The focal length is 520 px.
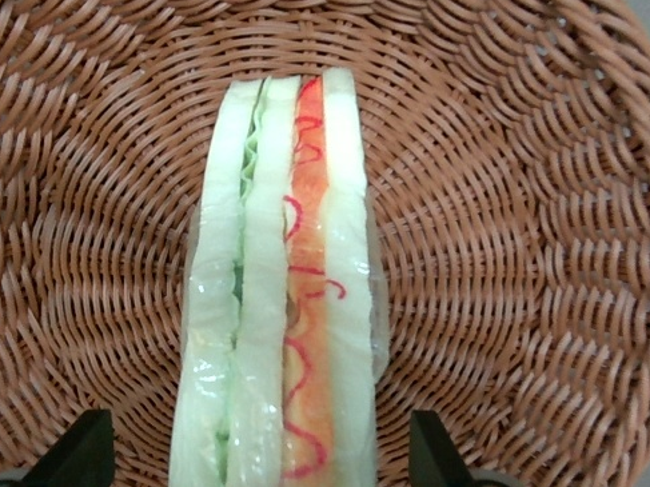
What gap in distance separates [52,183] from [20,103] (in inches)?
1.45

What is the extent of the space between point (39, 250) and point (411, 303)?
0.165 meters

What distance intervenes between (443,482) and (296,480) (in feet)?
0.107

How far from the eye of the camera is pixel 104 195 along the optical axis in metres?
0.214

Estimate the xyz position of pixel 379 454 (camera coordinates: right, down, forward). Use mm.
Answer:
(25, 98, 238)

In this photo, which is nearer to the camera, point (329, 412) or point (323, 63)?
point (329, 412)

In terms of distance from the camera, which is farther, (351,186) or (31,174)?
(31,174)

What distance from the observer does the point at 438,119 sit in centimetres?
21.0

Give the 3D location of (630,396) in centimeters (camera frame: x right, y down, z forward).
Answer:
(10.9, 5.5, 18.7)

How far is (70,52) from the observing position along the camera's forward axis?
19.0 centimetres

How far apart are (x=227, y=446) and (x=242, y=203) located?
0.069m

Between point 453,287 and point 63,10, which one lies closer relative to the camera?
point 63,10

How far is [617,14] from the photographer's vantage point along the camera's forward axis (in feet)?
0.529

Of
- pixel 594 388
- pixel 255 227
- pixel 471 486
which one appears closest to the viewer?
pixel 471 486

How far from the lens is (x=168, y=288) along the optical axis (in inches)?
8.78

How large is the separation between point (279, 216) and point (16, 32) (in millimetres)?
114

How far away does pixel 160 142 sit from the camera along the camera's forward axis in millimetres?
211

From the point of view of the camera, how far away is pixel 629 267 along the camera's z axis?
18.6cm

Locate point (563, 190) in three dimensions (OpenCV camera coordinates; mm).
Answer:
(92, -21, 203)

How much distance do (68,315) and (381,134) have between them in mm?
157

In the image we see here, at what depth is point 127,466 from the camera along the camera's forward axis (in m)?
0.234

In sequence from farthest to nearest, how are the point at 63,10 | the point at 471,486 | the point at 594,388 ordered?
the point at 594,388
the point at 63,10
the point at 471,486

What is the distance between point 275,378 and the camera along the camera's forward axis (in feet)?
0.410
